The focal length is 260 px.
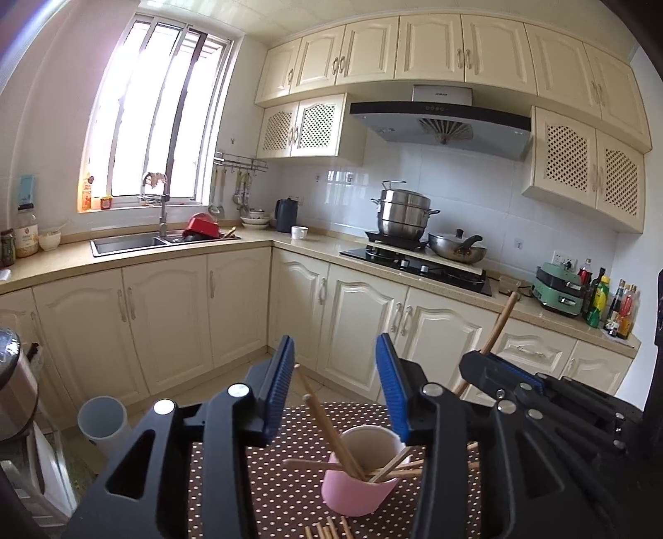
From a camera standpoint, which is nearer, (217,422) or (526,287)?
(217,422)

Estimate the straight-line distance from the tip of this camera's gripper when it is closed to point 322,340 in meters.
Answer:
1.290

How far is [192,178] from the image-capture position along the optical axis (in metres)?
1.505

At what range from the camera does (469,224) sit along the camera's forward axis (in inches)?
53.97

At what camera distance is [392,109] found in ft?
3.360

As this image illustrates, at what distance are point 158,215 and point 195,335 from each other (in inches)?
30.98

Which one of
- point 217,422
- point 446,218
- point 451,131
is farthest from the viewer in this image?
point 446,218

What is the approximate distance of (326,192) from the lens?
1.891 metres

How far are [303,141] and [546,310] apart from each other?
1724mm

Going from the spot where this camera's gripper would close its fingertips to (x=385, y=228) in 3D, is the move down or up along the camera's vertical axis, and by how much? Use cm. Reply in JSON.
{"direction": "up", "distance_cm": 29.8}

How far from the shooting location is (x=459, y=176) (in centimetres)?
134.8

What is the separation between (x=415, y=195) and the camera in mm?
1217

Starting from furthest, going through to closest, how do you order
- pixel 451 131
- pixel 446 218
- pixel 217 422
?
pixel 446 218 > pixel 451 131 > pixel 217 422

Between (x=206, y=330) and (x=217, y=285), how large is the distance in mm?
243

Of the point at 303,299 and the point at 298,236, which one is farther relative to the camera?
the point at 298,236

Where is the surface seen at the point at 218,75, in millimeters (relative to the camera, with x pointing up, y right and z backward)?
(1510, -851, -1305)

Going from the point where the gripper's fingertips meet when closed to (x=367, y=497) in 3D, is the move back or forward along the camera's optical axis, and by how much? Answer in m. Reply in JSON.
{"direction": "forward", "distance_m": 0.060}

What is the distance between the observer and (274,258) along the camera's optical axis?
1.465 m

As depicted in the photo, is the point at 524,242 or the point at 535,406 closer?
the point at 535,406

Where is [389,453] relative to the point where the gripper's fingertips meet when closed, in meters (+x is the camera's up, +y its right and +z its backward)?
(-0.163, 0.063, -0.105)

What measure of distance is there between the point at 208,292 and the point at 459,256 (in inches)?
47.34

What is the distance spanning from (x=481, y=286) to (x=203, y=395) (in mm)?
1521

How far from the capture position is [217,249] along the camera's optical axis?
114.0 centimetres

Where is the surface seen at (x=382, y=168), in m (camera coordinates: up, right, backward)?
(0.751, 0.332, -1.619)

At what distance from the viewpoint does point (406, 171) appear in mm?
1530

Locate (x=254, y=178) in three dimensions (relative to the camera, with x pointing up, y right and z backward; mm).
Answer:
(785, -621, -1841)

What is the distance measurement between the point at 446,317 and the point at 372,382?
0.528 meters
